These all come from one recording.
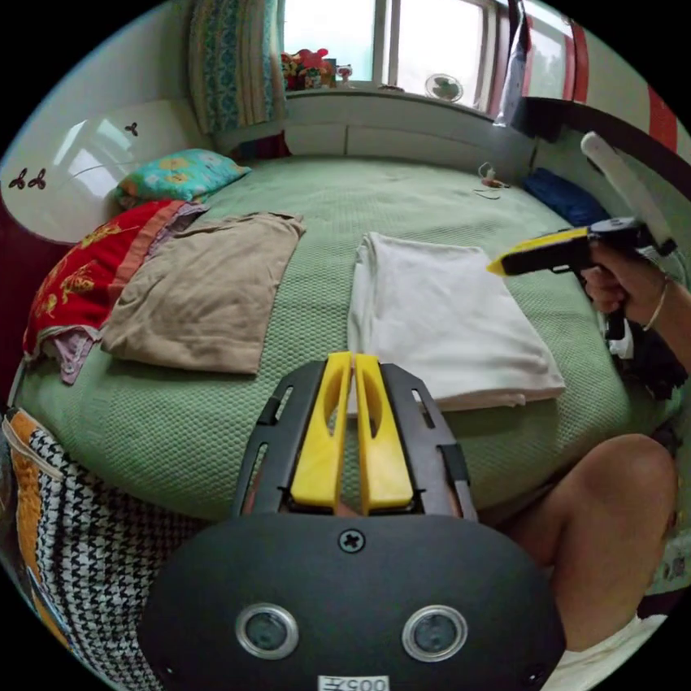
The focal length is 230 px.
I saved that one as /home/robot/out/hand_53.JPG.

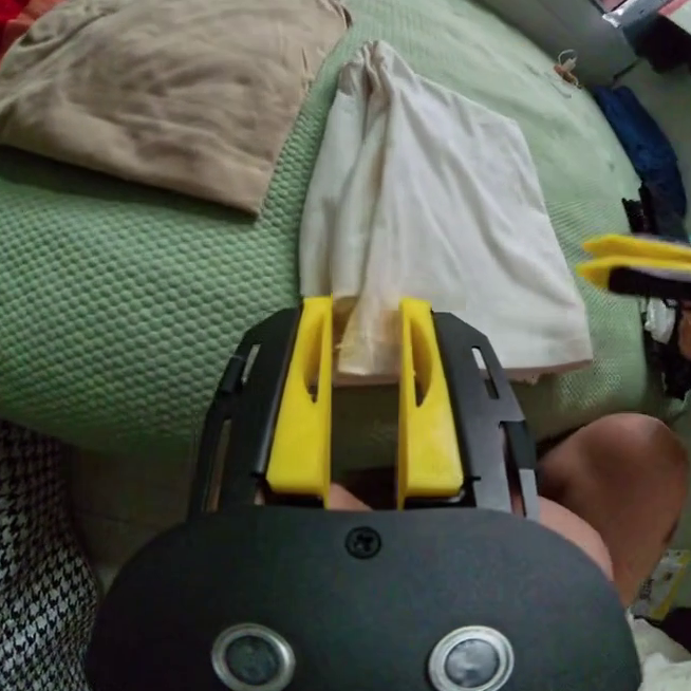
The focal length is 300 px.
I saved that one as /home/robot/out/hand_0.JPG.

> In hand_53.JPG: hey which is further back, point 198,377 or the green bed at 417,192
The green bed at 417,192 lies farther out.
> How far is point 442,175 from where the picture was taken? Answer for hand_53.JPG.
Approximately 43.0 inches.
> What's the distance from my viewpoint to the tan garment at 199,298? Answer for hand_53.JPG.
Roughly 12.9 inches from the viewpoint.
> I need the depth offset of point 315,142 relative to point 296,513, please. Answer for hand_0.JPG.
Point 315,142 is 6.7 inches farther back.
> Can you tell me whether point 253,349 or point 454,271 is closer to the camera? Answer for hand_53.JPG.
It looks like point 253,349 is nearer.
